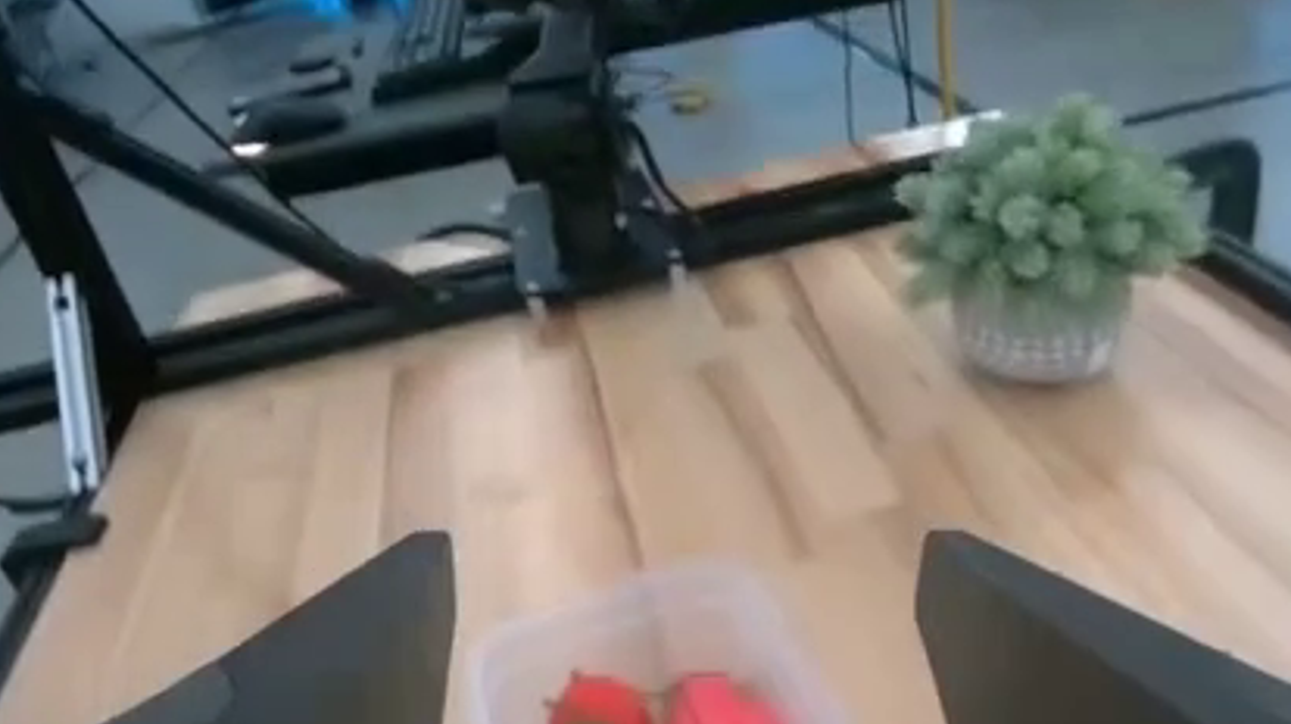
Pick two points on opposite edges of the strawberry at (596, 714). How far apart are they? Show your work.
Physical span ≈ 3.8 cm
Endpoints: (550, 714), (650, 714)
Apparent span = 650 - 550 = 100 px
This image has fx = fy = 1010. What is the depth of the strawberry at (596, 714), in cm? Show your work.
Distance from the camera = focal length * physical span / apparent span = 1010 * 3.8 / 100 = 38.4 cm
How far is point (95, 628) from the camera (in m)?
0.539
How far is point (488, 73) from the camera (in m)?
1.073
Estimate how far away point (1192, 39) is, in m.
3.359
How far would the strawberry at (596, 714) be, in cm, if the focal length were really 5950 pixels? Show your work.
Distance from the camera = focal length * physical span / apparent span = 5950 * 3.8 / 100 = 226.1 cm
